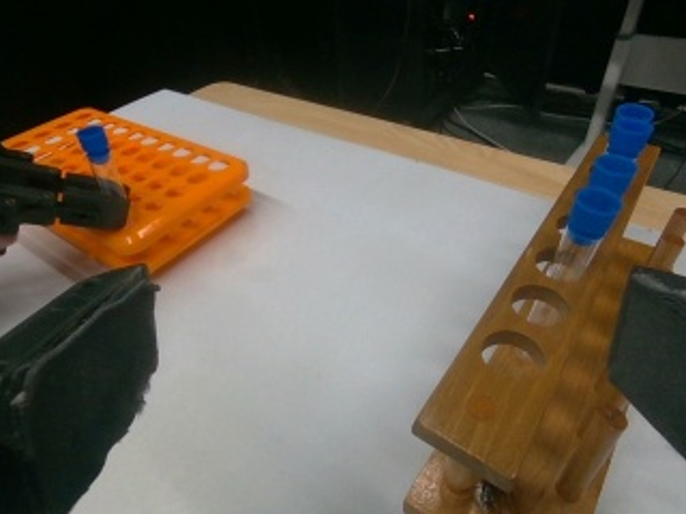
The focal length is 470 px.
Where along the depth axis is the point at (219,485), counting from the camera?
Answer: 22.8 cm
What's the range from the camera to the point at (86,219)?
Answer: 29.2 cm
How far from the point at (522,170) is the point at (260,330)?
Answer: 31.3 cm
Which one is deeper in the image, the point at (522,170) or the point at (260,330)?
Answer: the point at (522,170)
